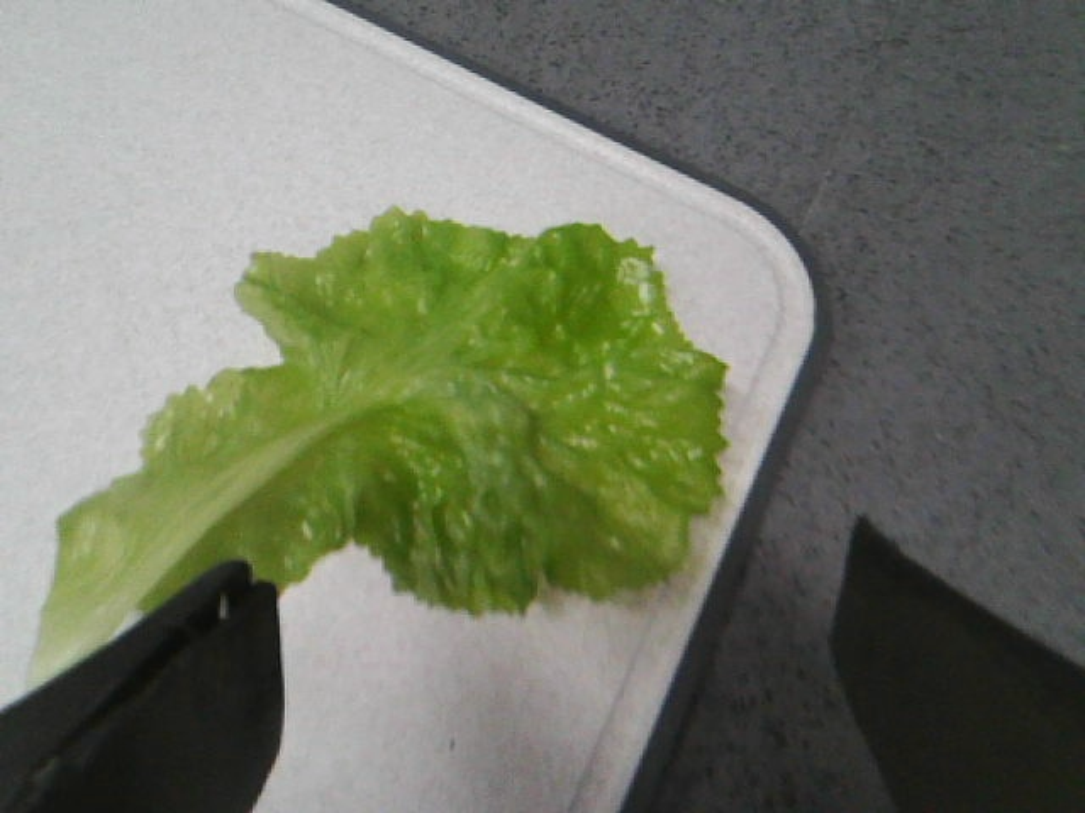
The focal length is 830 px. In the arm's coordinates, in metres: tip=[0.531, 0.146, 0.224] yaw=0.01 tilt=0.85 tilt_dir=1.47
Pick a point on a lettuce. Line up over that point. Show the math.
Lettuce: pixel (487, 407)
Spot straight below the gripper: (514, 703)
Error right in the image ~ -0.008 m
Error up in the image ~ 0.062 m
Image right, in the arm's axes = (cos(yaw), sin(yaw)) = (cos(0.01), sin(0.01)) = (1.000, 0.010)
Image up, in the arm's axes = (-sin(yaw), cos(yaw)) = (-0.010, 1.000)
Move = error right * image right + error up * image up = -0.008 * (1.000, 0.010) + 0.062 * (-0.010, 1.000) = (-0.009, 0.062) m
New position = tip + move = (0.531, 0.146) + (-0.009, 0.062) = (0.522, 0.208) m
Length of the move = sqrt((-0.009)**2 + 0.062**2) = 0.063 m
Lined up to begin with (within 0.02 m)? 0.063 >= 0.02, so no
